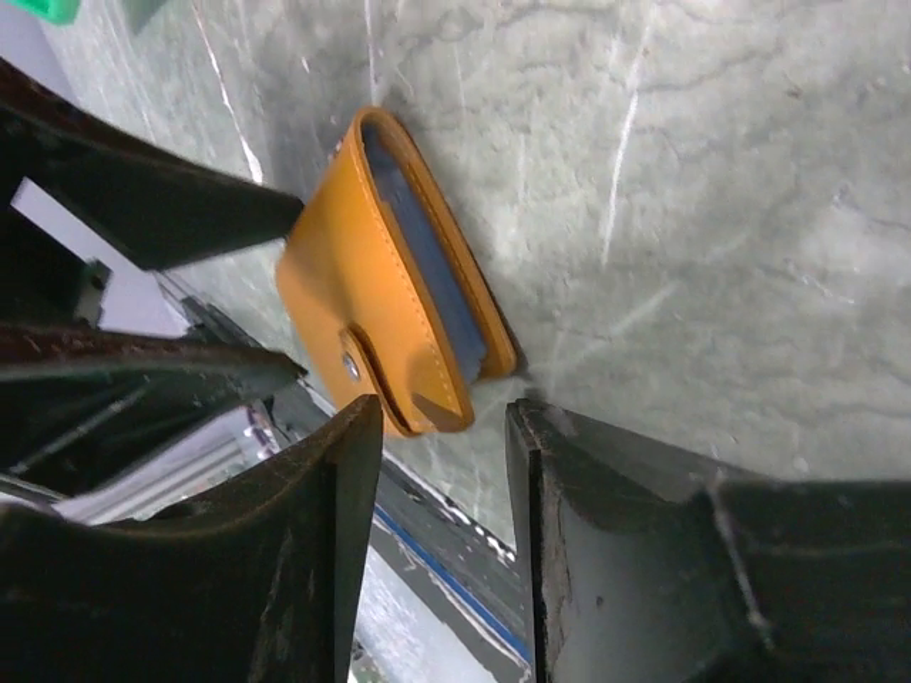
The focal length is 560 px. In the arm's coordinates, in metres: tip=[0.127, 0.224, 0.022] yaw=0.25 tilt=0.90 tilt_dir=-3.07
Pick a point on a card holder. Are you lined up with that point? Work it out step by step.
Card holder: pixel (385, 292)
Where the gripper would land if lowered straight down: (454, 400)
Error right in the image ≈ -0.024 m
Error up in the image ≈ 0.025 m
Image right, in the arm's axes = (cos(yaw), sin(yaw)) = (cos(0.25), sin(0.25)) = (0.969, 0.247)
Image up, in the arm's axes = (-sin(yaw), cos(yaw)) = (-0.247, 0.969)
Move = error right × image right + error up × image up = -0.024 × (0.969, 0.247) + 0.025 × (-0.247, 0.969) = (-0.029, 0.018) m
Target = tip + move = (0.127, 0.224) + (-0.029, 0.018) = (0.098, 0.242) m
Distance to move = √((-0.029)² + 0.018²) = 0.034 m
Lined up (within 0.02 m)? 0.034 ≥ 0.02, so no
